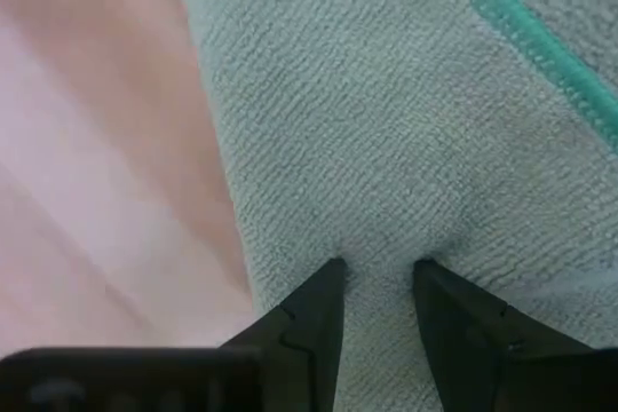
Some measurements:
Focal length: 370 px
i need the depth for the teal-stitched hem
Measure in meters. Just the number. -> 0.085
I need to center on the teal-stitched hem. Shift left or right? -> right
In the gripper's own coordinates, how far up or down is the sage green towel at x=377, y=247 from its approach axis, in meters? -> up by 0.009
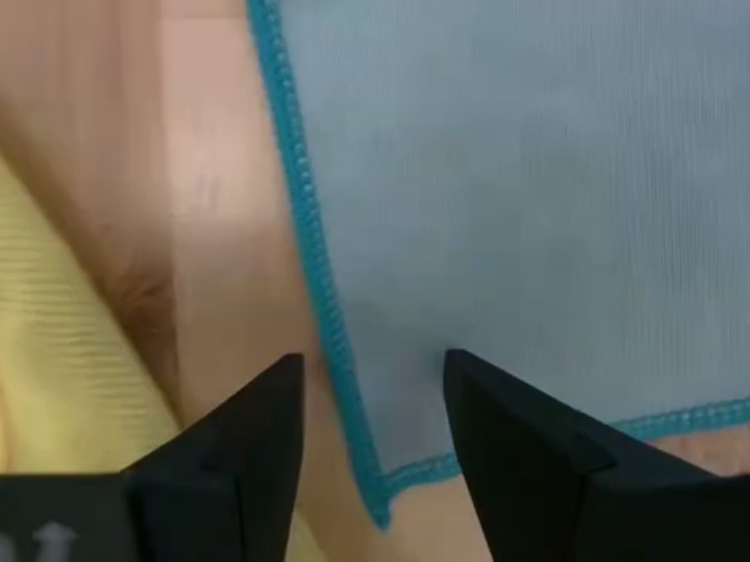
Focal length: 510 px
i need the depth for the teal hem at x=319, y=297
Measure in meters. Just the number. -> 0.107
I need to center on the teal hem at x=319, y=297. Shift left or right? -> left
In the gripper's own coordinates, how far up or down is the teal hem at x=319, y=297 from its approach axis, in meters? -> up by 0.017
